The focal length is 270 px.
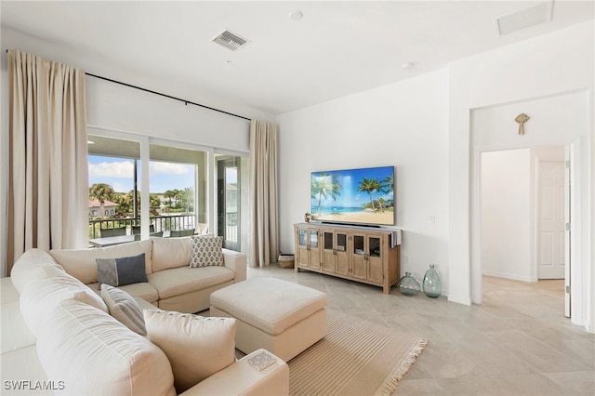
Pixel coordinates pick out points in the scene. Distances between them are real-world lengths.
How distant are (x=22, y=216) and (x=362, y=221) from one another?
4150mm

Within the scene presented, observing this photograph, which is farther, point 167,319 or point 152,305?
point 152,305

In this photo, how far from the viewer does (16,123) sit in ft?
8.89

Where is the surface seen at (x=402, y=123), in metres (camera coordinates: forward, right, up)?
(4.00, 1.57, 1.12)

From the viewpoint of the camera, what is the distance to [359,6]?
237 centimetres

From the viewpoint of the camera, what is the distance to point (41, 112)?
2.86 meters

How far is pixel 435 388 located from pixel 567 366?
116 centimetres

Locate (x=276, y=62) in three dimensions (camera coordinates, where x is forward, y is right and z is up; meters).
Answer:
(3.38, -0.27, 1.72)

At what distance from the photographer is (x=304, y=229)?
4602 millimetres

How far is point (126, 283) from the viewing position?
270cm

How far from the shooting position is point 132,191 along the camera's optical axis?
378 centimetres

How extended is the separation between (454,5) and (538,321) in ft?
10.8

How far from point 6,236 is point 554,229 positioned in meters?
7.22

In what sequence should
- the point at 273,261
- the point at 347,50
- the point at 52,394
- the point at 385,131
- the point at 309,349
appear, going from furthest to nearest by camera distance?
the point at 273,261 → the point at 385,131 → the point at 347,50 → the point at 309,349 → the point at 52,394

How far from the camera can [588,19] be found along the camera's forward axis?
257 cm

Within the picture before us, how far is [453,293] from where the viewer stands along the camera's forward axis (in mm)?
3406

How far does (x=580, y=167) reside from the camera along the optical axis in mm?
2729

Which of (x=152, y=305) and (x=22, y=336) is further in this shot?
(x=152, y=305)

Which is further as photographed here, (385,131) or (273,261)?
(273,261)

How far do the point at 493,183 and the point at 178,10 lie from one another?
5.17 m

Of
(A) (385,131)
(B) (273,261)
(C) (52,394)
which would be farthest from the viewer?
(B) (273,261)

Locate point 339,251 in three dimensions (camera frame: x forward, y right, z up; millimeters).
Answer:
(4148, 660, -834)

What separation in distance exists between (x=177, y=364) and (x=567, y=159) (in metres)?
4.11
